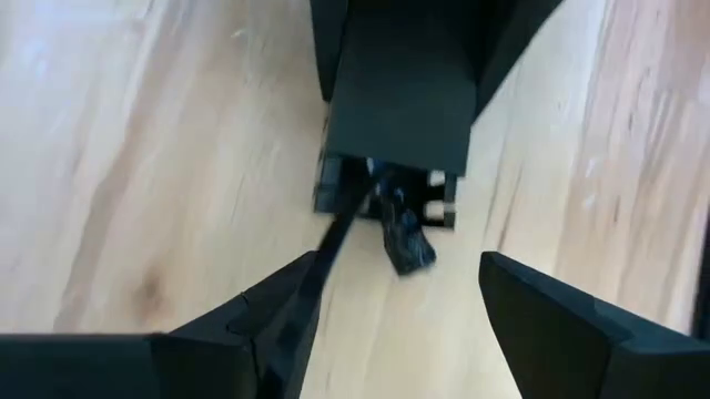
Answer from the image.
farther target (the spot at (540, 136), the spot at (109, 31)): the spot at (540, 136)
farther target (the spot at (614, 262), the spot at (564, 336)): the spot at (614, 262)
farther target (the spot at (58, 48), the spot at (567, 36)): the spot at (567, 36)
direct distance the spot at (567, 36)–the spot at (540, 136): 0.060 metres
